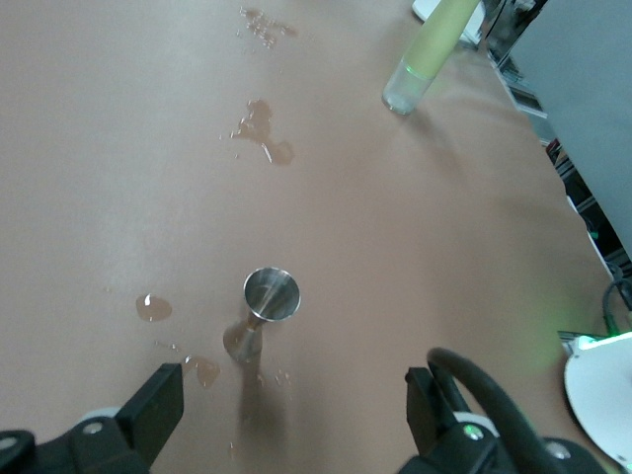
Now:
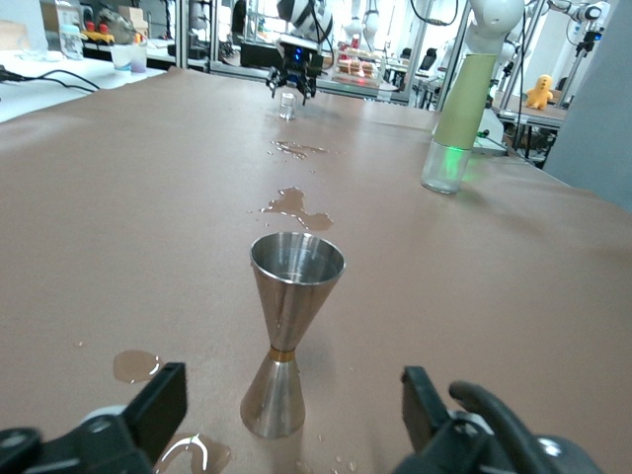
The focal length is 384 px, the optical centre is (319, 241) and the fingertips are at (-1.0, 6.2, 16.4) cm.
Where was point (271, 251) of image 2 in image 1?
[254, 288]
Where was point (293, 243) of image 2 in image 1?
[268, 282]
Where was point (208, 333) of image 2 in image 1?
[199, 280]
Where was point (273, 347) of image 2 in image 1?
[249, 323]
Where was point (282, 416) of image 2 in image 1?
[249, 348]
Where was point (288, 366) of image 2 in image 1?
[257, 330]
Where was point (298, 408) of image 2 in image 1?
[259, 343]
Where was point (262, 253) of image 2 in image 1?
[251, 286]
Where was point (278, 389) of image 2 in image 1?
[249, 338]
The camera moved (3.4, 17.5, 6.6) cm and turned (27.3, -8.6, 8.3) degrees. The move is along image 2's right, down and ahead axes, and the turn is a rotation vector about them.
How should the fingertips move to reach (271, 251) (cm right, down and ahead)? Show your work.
Same point in image 1: (254, 288)
Lens distortion: small
Corrected for the turn = (254, 288) rotated by (-27.3, 8.6, -8.3) degrees = (330, 507)
Shift in y = 507 - 251 = 256 px
Pixels from centre = 507 - 241 = 266 px
Depth = (focal length * move down - pixels from centre * move ahead) / shift = (384 * 17.5 - 266 * 6.6) / 256 = (6720 - 1755.6) / 256 = 4964.4 / 256 = 19.4 cm
Right of the camera = (x - centre x) * depth / focal length = (271 - 319) * 19.4 / 384 = -2.4 cm
Down from the camera = (y - centre y) * depth / focal length = (251 - 241) * 19.4 / 384 = 0.5 cm
From the fingertips = (right, down, depth) - fingertips = (-2.4, 0.5, 19.4) - (-1.0, 6.2, 16.4) = (-1.4, -5.7, 3.0) cm
Is that point where the fingertips would close? no
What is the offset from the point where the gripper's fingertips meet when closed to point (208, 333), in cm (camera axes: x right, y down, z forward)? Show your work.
Same point in image 1: (199, 280)
Lens distortion: small
Corrected for the turn = (199, 280) rotated by (-27.3, 8.6, -8.3) degrees = (267, 502)
Shift in y = 502 - 333 = 169 px
Pixels from centre = 502 - 241 = 261 px
Depth = (focal length * move down - pixels from centre * move ahead) / shift = (384 * 17.5 - 261 * 6.6) / 169 = (6720 - 1722.6) / 169 = 4997.4 / 169 = 29.6 cm
Right of the camera = (x - centre x) * depth / focal length = (208 - 319) * 29.6 / 384 = -8.6 cm
Down from the camera = (y - centre y) * depth / focal length = (333 - 241) * 29.6 / 384 = 7.1 cm
From the fingertips = (right, down, depth) - fingertips = (-8.6, 7.1, 29.6) - (-1.0, 6.2, 16.4) = (-7.6, 0.9, 13.2) cm
Is that point where the fingertips would close? no
